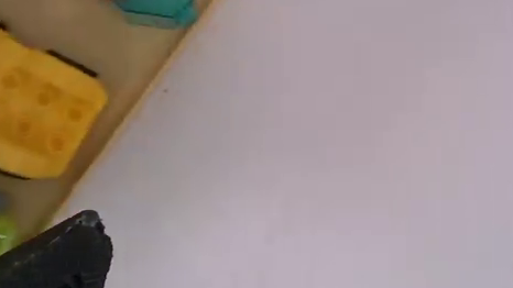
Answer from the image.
| fingertip-to-wooden tray at (51,0) displacement (centimeters; use signs: + is right and down and forward) | [-14.4, -0.9, 16.2] |
